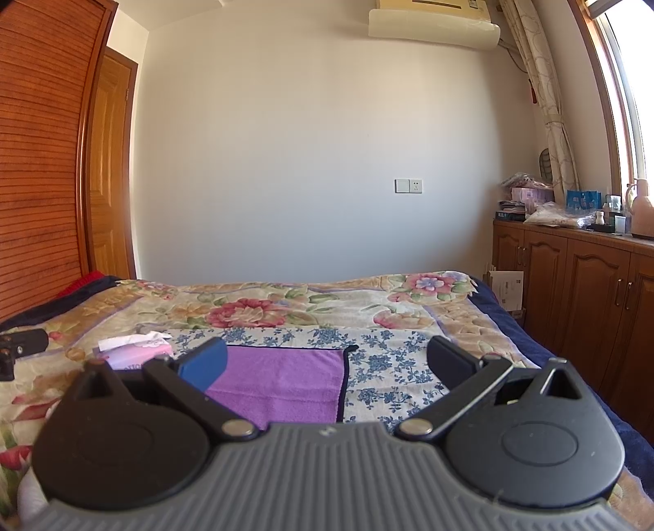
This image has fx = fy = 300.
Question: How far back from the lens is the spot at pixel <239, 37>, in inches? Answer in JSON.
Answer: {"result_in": 62.5}

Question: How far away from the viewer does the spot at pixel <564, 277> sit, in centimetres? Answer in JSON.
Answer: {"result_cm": 103.5}

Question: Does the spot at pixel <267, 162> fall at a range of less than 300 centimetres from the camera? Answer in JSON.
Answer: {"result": true}

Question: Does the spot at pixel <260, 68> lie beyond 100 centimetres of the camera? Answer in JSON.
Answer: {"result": true}

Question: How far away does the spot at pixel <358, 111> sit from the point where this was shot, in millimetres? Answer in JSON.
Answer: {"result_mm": 1677}

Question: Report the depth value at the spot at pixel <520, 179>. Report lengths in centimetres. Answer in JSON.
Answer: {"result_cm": 146.9}

